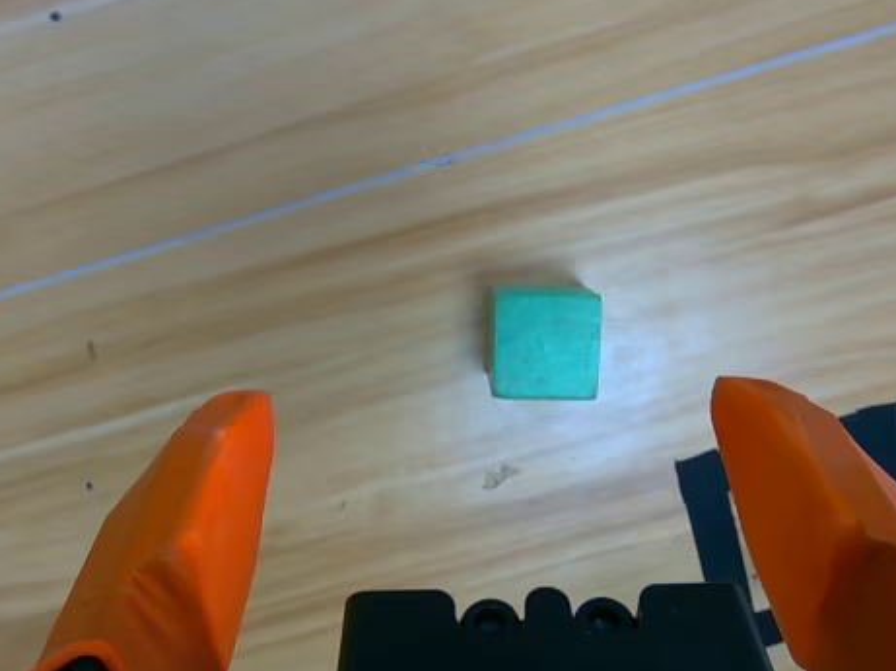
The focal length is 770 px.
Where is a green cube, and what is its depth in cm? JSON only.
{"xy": [549, 325], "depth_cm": 28.7}
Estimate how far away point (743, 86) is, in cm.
30.7
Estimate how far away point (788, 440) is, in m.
0.116
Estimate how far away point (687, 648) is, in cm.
7.6
